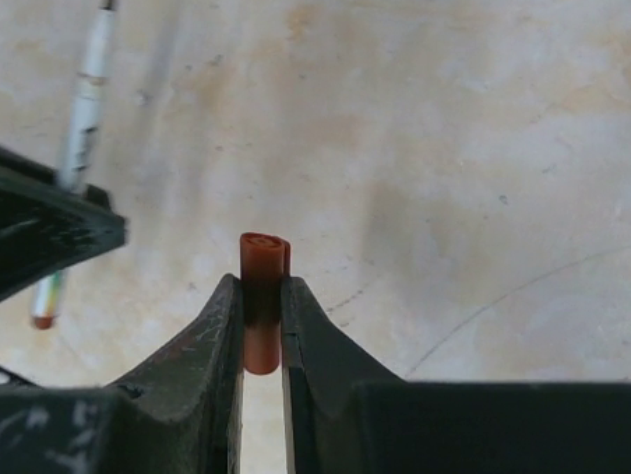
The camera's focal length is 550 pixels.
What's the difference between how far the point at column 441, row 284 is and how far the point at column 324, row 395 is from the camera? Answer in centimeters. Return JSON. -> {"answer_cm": 13.5}
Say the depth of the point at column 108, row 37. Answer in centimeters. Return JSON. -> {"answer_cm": 17.1}
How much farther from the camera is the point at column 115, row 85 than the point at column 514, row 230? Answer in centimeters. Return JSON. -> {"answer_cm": 5.6}
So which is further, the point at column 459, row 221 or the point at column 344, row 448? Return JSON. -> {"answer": "point at column 459, row 221"}
